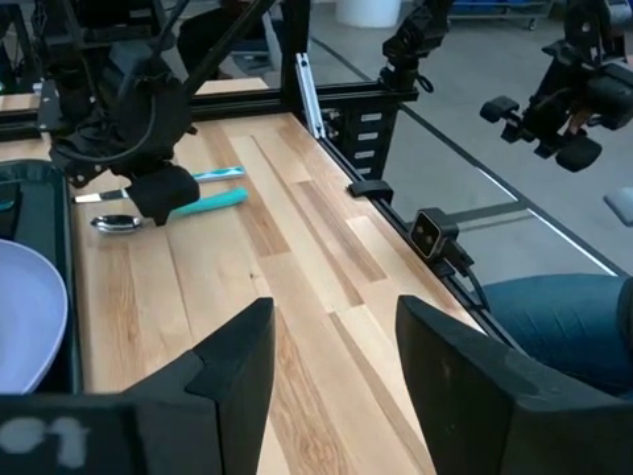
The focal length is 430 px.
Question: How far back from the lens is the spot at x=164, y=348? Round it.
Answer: 38 cm

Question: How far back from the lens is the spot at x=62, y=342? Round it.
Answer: 36 cm

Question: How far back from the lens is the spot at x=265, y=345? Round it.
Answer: 9 cm

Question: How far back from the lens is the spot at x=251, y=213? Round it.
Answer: 55 cm

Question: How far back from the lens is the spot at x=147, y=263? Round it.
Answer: 46 cm

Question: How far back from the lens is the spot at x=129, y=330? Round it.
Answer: 39 cm

